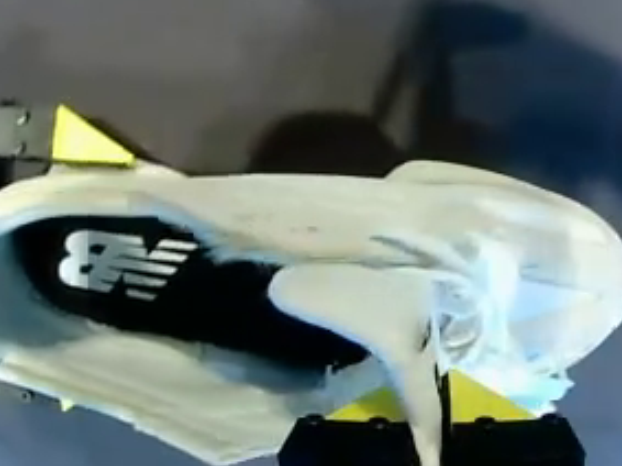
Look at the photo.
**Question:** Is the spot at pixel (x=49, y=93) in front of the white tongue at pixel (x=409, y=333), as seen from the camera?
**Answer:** No

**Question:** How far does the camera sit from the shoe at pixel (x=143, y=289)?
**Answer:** 17.9 centimeters

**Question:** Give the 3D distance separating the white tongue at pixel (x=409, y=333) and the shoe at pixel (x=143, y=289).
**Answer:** 11.3 centimeters

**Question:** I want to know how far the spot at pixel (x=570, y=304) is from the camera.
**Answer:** 16.2 centimeters

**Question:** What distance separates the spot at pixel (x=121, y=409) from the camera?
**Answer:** 14.0 centimeters

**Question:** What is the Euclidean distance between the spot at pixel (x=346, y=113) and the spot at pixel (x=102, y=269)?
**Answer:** 12.9 centimeters

